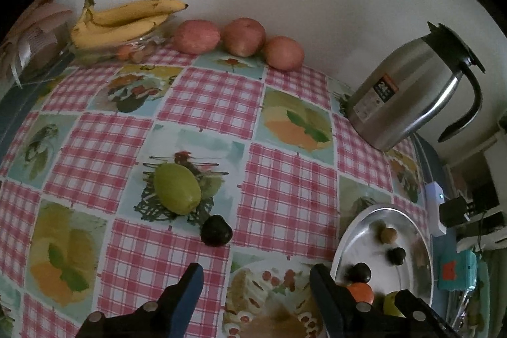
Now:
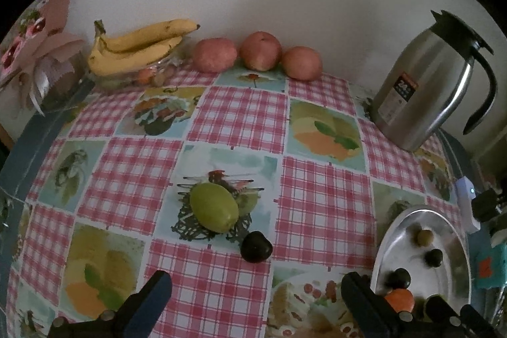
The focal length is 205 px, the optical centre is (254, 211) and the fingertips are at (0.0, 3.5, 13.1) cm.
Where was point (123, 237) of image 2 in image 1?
[87, 215]
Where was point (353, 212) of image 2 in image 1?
[317, 204]
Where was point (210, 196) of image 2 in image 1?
[174, 178]
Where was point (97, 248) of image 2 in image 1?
[61, 226]
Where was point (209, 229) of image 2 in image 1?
[170, 210]
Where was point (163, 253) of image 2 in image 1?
[125, 233]
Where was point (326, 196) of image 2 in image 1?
[291, 185]
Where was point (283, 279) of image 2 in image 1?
[242, 264]
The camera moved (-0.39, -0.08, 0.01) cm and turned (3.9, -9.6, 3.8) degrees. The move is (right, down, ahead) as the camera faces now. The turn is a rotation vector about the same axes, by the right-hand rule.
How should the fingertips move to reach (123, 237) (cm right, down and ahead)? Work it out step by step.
In image 1: (87, 215)
Lens distortion: too large to triangulate
Depth by eye ~ 18.4 cm
Right of the camera ~ -13.9 cm
Down from the camera ~ 2.7 cm
From the fingertips = (right, down, depth) - fingertips = (-13.9, 2.7, 18.4) - (0.0, 3.5, 13.1) = (-13.9, -0.8, 5.3) cm
Between the fingers? no
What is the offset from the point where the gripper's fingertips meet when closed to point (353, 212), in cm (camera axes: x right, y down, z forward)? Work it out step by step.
In image 1: (317, 204)
Lens distortion: small
With the camera's turn undone = (317, 204) rotated by (-3.9, 9.6, -3.8) degrees = (357, 212)
Shift in x = 357 - 353 = 4 px, too small to triangulate
Depth by eye ~ 21.8 cm
Right of the camera ~ 11.5 cm
Down from the camera ~ 0.1 cm
From the fingertips = (right, down, depth) - fingertips = (11.5, 0.1, 21.8) - (0.0, 3.5, 13.1) = (11.5, -3.4, 8.7) cm
Between the fingers? no
